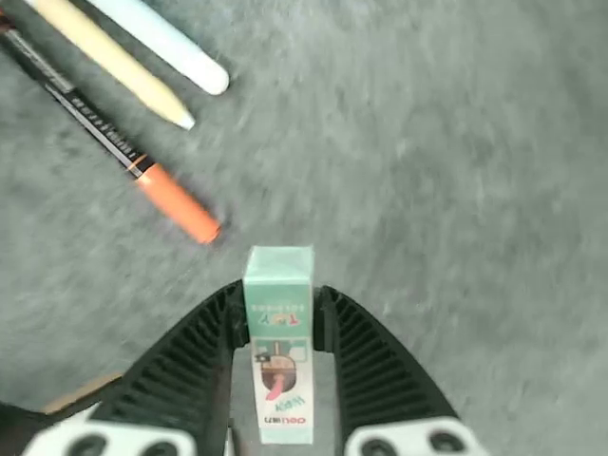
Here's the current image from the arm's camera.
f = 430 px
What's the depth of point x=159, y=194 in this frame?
Depth: 18.4cm.
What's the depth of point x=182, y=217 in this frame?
Depth: 18.9cm.
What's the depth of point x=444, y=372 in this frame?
Depth: 23.7cm.
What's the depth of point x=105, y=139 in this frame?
Depth: 17.4cm.
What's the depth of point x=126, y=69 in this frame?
Depth: 16.6cm.
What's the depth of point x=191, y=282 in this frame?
Depth: 21.3cm.
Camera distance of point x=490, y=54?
17.5cm, roughly.
